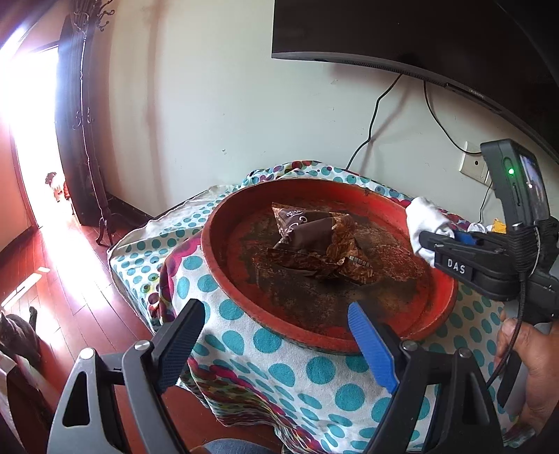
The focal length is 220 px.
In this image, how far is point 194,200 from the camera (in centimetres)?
69.5

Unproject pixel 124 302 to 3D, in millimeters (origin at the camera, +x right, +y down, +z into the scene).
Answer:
(-741, 303, 833)

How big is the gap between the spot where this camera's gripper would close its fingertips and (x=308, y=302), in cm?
8.8

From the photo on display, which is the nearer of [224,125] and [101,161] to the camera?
[224,125]

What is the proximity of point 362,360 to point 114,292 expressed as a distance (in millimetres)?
1179

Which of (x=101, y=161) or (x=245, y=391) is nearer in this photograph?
(x=245, y=391)

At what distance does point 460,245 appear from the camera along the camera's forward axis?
0.141 meters

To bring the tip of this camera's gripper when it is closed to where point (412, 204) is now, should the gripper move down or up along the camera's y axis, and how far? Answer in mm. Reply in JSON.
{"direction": "up", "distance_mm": 78}

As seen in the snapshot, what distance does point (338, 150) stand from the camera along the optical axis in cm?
53.4

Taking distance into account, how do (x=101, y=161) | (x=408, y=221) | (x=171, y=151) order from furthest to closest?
(x=101, y=161) > (x=171, y=151) > (x=408, y=221)

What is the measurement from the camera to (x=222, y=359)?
20.6cm

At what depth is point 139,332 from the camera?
0.732 meters

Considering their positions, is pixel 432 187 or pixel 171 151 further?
pixel 171 151

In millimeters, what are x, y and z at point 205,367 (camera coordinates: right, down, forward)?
(-87, 156, 223)

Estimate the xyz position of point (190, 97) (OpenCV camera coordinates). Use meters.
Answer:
(-0.339, -0.573, 0.669)

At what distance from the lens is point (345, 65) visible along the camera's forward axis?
39.3 cm

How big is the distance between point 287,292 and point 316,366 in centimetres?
8.4

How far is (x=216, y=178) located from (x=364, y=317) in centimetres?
82.9

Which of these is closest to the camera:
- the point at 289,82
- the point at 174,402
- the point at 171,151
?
the point at 289,82

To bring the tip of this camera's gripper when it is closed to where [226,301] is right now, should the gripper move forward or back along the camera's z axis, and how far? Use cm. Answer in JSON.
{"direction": "forward", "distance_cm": 7.1}

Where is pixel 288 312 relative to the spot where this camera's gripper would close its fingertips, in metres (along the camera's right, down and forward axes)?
(0.012, 0.033, 0.066)

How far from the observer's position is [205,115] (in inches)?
26.98

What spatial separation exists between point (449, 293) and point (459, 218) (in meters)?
0.384

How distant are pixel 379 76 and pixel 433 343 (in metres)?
0.564

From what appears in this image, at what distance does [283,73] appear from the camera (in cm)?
48.0

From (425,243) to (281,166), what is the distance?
43.1cm

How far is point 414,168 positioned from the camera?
449mm
